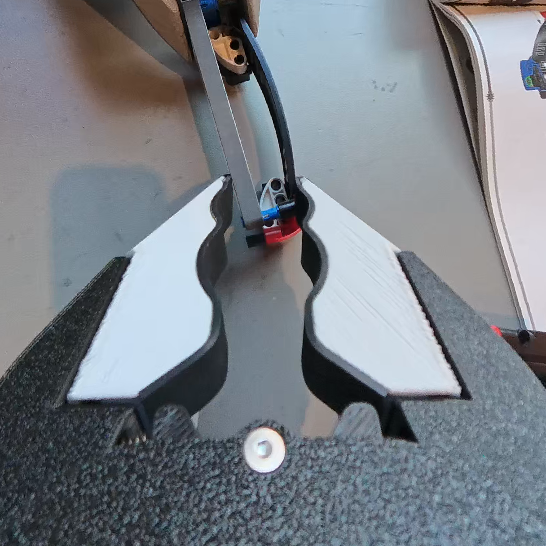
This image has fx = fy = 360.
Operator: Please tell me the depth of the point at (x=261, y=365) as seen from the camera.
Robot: I'd say 18.0 cm.
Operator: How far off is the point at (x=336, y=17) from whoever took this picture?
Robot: 20.1 cm or so.
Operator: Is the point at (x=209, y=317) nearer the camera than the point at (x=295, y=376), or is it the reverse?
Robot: Looks like the point at (x=209, y=317).
